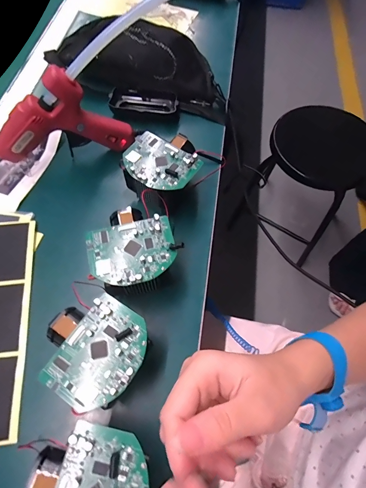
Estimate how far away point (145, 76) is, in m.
0.44
